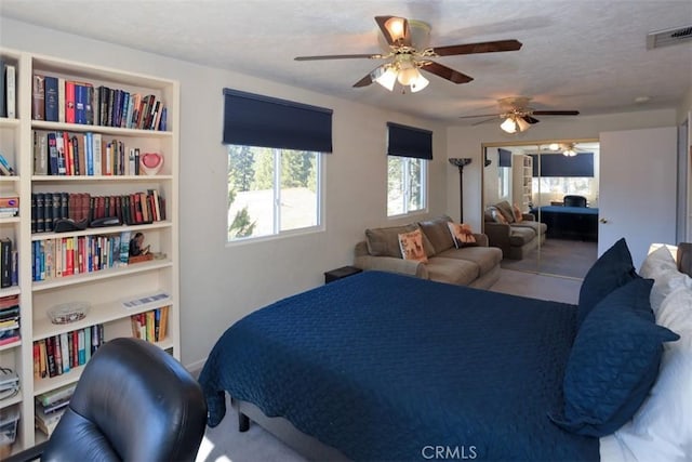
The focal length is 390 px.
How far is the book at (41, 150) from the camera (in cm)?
211.8
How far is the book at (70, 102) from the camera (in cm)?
220.5
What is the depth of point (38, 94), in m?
2.082
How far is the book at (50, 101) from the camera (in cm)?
212.5
